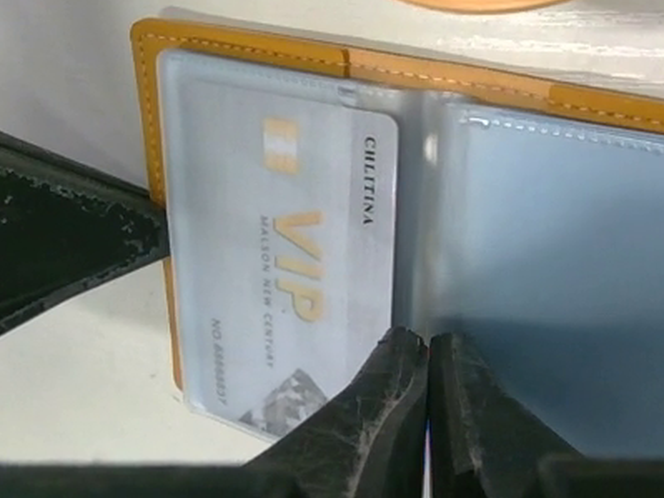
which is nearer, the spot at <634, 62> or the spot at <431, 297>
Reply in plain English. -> Out of the spot at <634, 62> and the spot at <431, 297>, closest to the camera is the spot at <634, 62>.
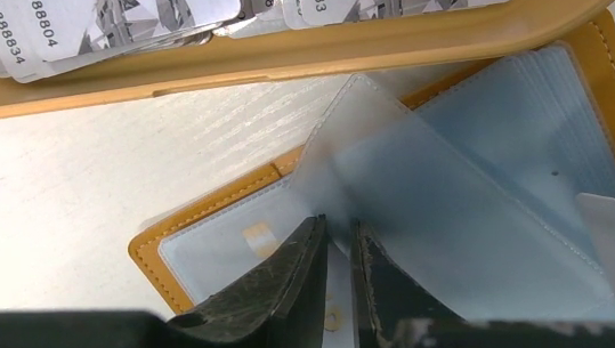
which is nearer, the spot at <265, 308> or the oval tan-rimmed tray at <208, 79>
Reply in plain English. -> Out of the spot at <265, 308> and the oval tan-rimmed tray at <208, 79>, closest to the camera is the spot at <265, 308>.
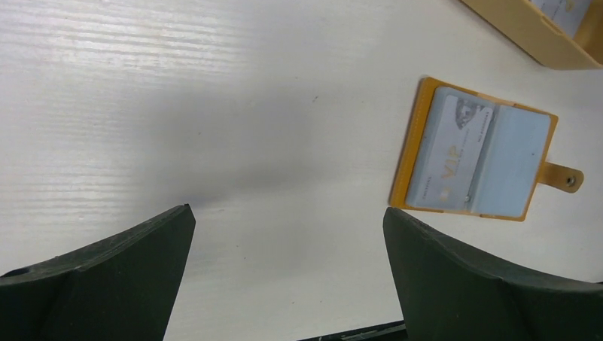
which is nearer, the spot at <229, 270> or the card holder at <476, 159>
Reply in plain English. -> Out of the spot at <229, 270> and the card holder at <476, 159>, closest to the camera is the spot at <229, 270>.
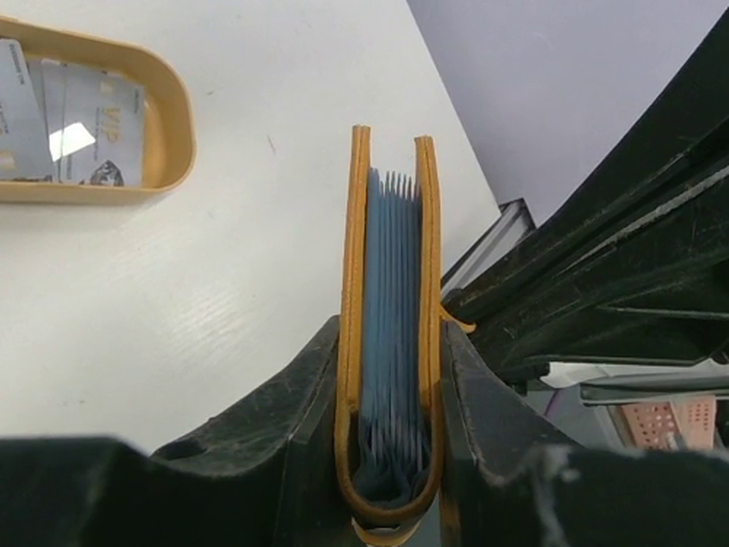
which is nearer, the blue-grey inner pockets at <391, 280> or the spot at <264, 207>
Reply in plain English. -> Out of the blue-grey inner pockets at <391, 280> and the spot at <264, 207>, closest to the camera is the blue-grey inner pockets at <391, 280>.
